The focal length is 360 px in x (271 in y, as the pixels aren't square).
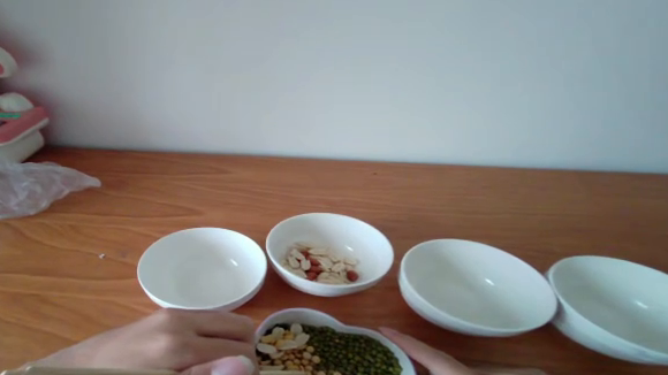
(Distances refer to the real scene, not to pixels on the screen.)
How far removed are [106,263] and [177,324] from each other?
0.23 m

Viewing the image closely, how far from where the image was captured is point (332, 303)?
371 mm

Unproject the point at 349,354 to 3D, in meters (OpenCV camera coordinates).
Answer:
(0.012, 0.175, 0.280)

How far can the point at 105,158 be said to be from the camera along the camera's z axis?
49.5cm

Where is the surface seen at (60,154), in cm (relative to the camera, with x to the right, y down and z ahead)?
(-43.1, -7.6, 49.1)

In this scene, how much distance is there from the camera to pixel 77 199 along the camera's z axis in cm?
41.4

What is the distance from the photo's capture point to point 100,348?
0.16 meters

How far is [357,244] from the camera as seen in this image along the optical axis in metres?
0.38

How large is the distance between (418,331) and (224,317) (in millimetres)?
217

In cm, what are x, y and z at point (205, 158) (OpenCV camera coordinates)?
(-19.9, -6.2, 53.8)

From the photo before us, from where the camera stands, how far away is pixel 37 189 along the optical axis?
0.37m

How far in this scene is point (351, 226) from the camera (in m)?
0.38

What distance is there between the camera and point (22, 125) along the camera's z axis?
421 millimetres

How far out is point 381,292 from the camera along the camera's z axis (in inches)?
15.61
